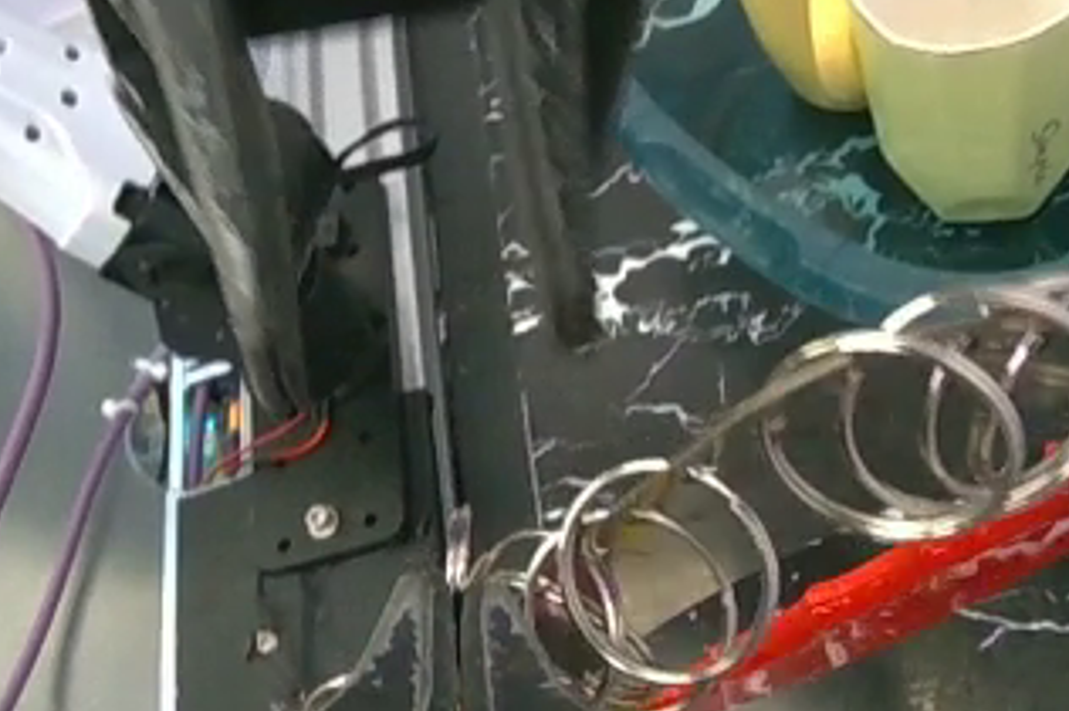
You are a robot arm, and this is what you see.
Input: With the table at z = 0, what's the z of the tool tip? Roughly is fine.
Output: About 32 centimeters
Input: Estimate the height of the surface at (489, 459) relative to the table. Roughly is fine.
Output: About 0 centimeters
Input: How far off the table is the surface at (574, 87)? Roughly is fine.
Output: About 35 centimeters
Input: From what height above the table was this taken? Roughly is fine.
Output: About 45 centimeters
